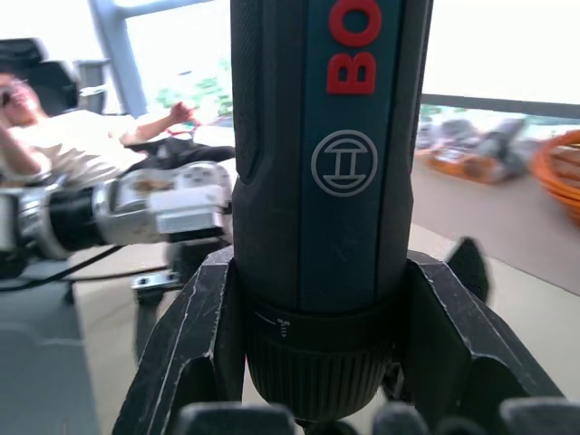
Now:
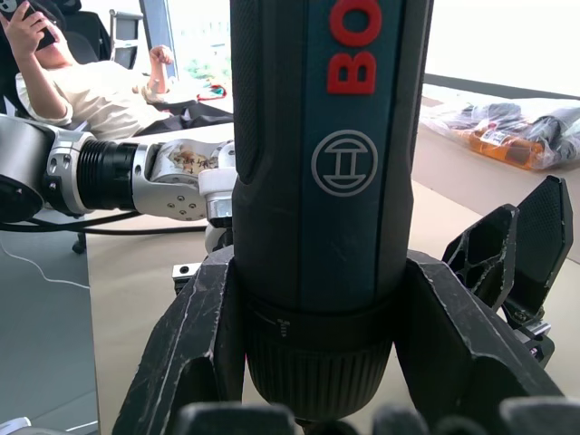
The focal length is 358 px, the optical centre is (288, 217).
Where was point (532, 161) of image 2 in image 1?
[486, 175]
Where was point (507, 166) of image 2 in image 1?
[463, 181]
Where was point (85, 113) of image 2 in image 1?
[61, 166]
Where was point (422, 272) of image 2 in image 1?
on the gripper
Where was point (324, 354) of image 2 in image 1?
on the gripper
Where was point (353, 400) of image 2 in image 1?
on the gripper
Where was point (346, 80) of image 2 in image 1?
on the gripper
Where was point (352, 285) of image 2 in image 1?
on the gripper
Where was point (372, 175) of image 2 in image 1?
on the gripper
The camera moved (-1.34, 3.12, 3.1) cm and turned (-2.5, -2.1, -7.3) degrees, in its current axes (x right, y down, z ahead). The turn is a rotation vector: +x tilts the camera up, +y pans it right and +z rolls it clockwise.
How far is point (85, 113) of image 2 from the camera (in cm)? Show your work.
Match in image 1: (61, 166)
Lens distortion: small
Corrected for the turn = (61, 166) rotated by (2.5, 2.1, 7.3) degrees = (86, 124)
Shift in y = 124 − 113 = 11 px
Pixels from centre = 124 − 217 = -93 px
Depth = (focal length × move down − pixels from centre × move ahead) ÷ shift = (358 × 3.12 − (-93) × 3.1) ÷ 11 = (1116.96 − (-288.3)) ÷ 11 = 1405.26 ÷ 11 = 127.8 cm
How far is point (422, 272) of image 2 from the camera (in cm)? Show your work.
Match in image 1: it moves with the camera, so can't triangulate
Estimated depth ≈ 7.3 cm
